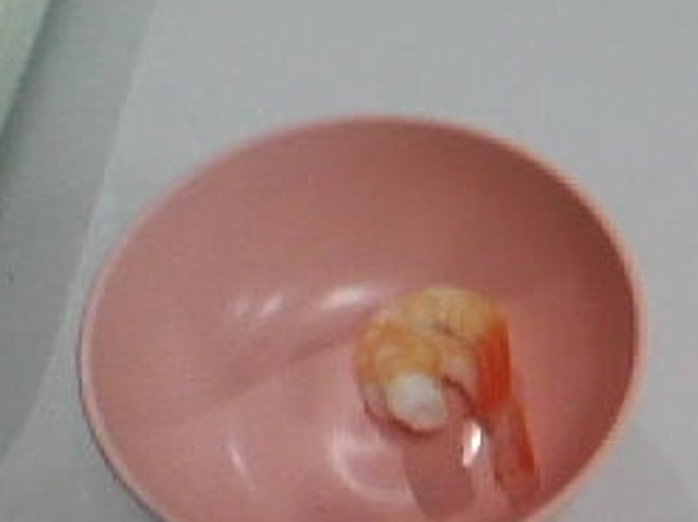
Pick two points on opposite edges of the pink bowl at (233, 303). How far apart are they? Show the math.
Physical span ≈ 13.2 cm
Opposite edges: (91, 420), (631, 271)
Apparent span = √((631 - 91)² + (420 - 271)²) = 560 px
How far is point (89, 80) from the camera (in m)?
0.450
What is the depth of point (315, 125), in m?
0.366
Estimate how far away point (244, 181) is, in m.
0.364
